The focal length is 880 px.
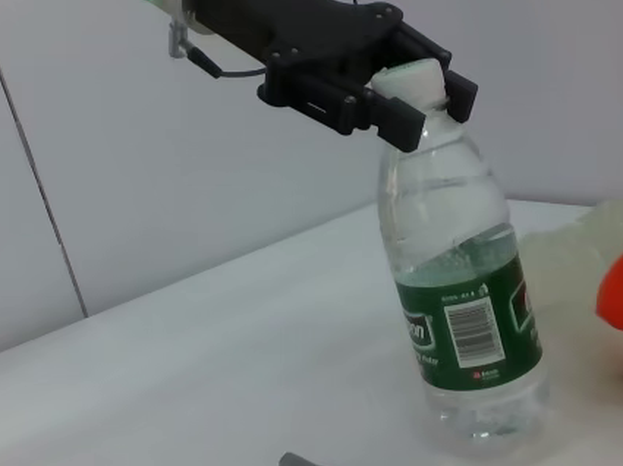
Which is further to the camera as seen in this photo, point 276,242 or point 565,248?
point 276,242

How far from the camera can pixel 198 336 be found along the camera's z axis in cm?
75.7

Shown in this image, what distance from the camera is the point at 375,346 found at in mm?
626

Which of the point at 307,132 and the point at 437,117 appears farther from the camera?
the point at 307,132

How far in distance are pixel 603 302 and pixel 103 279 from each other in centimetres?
58.9

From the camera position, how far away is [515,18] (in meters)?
0.817

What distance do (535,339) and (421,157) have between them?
0.104 meters

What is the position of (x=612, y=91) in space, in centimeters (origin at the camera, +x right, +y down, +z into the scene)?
(25.2, -11.9, 75.7)

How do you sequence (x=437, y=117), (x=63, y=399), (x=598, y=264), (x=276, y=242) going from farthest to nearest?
(x=276, y=242), (x=63, y=399), (x=598, y=264), (x=437, y=117)

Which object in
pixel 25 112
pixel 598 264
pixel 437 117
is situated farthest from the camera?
pixel 25 112

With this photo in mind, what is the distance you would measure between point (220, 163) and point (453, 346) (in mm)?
592

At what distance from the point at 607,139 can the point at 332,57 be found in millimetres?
455

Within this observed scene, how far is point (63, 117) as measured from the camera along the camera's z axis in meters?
0.889

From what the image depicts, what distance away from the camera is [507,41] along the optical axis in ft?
2.743

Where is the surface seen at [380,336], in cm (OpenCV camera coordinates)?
(4.9, 7.4, 64.3)

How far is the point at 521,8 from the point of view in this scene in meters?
0.807

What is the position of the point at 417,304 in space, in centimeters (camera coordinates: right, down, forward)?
(5.0, 3.3, 42.2)

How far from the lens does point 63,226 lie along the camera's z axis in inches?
35.55

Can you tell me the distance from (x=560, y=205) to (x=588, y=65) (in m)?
0.140

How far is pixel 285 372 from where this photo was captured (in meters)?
0.622

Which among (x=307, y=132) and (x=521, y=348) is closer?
(x=521, y=348)

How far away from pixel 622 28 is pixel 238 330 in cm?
39.6

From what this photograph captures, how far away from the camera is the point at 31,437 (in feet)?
2.085
